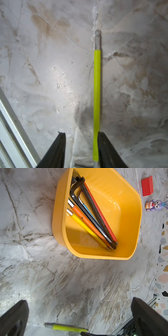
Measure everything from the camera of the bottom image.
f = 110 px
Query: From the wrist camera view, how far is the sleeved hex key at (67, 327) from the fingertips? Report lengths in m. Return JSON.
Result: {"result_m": 0.213}
